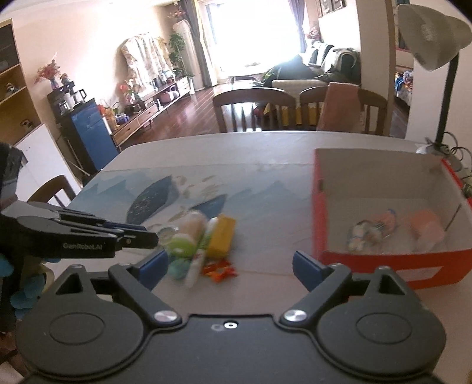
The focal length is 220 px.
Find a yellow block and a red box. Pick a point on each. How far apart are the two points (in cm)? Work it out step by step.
Yellow block: at (220, 243), depth ≈ 33.2 cm
Red box: at (354, 183), depth ≈ 36.0 cm
Difference in the image plane ≈ 26.2 cm
Depth difference = 36.0 - 33.2 = 2.8 cm
Distance = √(difference in the image plane² + depth difference²) = √(26.2² + 2.8²) = 26.3 cm
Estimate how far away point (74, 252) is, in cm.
11.5
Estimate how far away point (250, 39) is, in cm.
377.0
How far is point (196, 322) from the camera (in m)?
0.054
